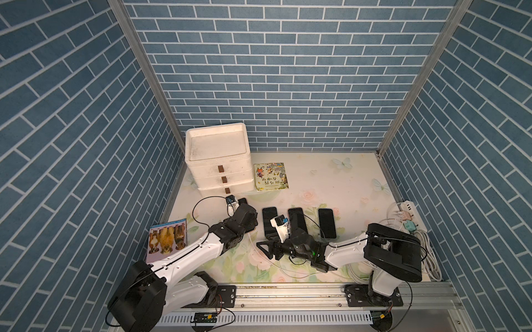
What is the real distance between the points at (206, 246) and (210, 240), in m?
0.022
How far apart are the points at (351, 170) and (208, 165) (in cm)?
77.0
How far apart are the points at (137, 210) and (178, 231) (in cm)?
18.7
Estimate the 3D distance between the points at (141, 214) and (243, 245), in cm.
44.7
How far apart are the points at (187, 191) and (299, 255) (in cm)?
67.8
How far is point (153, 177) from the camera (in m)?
0.936
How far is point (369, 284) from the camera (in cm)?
68.1
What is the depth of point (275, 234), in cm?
81.0
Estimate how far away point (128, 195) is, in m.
0.780
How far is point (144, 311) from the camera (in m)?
0.395
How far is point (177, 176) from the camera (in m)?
1.172
